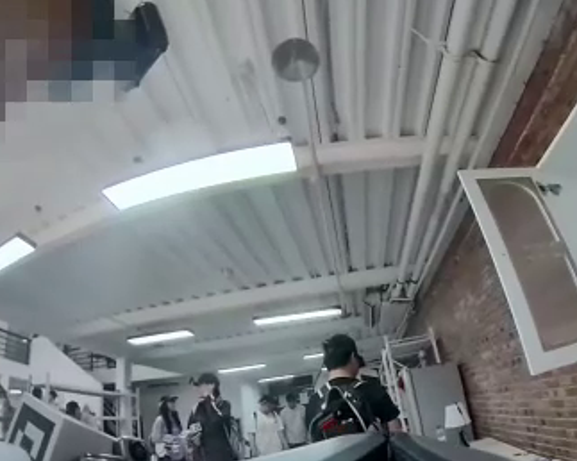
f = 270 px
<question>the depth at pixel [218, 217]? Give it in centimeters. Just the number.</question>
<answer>254.0</answer>
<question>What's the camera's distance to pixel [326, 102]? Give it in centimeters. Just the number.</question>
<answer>168.0</answer>
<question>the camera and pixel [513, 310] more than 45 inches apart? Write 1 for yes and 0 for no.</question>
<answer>0</answer>
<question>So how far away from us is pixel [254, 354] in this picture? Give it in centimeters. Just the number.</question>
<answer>396.8</answer>
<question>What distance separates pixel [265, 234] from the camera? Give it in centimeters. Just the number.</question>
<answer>276.4</answer>
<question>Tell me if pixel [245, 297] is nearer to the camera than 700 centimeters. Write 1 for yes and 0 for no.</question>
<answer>1</answer>
